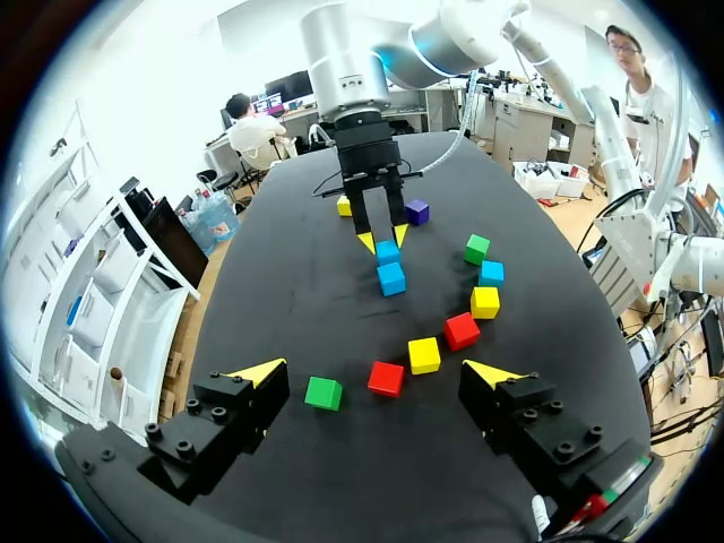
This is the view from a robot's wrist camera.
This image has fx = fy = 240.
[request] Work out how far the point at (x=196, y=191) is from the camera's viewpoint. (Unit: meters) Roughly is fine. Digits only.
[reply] 1.66
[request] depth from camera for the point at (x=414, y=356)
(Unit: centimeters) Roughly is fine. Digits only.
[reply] 24
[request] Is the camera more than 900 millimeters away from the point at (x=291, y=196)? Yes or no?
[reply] no
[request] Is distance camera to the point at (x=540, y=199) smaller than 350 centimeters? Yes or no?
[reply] yes
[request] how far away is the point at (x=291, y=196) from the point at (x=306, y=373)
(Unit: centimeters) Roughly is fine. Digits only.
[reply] 45
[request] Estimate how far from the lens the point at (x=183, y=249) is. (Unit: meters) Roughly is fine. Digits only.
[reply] 1.40
